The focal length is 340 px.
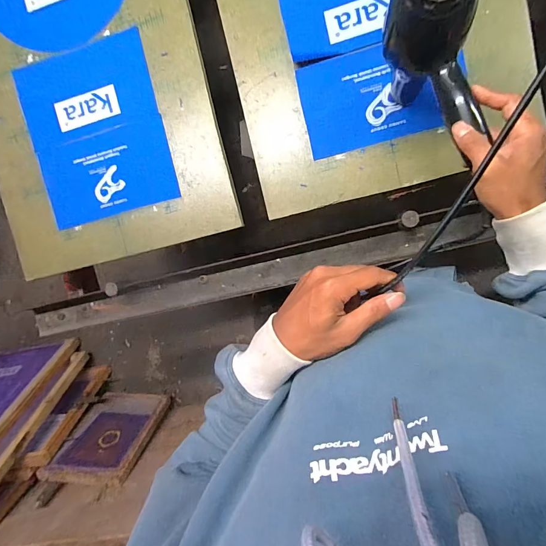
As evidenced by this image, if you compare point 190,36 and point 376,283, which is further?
point 190,36

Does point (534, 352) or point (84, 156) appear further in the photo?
point (84, 156)

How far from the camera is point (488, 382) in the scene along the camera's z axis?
0.232 m

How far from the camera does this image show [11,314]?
5.287 ft

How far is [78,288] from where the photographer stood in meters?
0.761

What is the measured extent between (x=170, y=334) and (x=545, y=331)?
1.460 m

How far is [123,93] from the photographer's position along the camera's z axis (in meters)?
0.597

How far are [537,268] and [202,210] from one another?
48.1cm

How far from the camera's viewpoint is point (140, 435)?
4.109 feet

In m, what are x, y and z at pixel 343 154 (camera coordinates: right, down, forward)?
(0.117, -0.196, 0.555)

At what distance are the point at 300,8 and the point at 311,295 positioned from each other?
1.626 ft

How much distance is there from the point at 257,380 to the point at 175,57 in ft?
1.797

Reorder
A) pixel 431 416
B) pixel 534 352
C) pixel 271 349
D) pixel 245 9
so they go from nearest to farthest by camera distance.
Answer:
pixel 431 416
pixel 534 352
pixel 271 349
pixel 245 9

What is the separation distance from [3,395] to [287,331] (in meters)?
1.521

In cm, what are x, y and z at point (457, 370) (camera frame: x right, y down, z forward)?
(14.0, 7.4, 25.6)

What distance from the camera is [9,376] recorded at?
140.0cm

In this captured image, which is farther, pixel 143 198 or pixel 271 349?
pixel 143 198

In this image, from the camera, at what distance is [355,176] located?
551 millimetres

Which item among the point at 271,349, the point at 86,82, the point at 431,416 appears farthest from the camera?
the point at 86,82

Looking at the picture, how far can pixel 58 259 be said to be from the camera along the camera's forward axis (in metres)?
0.660

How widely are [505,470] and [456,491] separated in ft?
0.091

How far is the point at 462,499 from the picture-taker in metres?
0.165

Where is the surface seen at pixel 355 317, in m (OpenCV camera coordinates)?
(0.075, 0.041, 0.306)
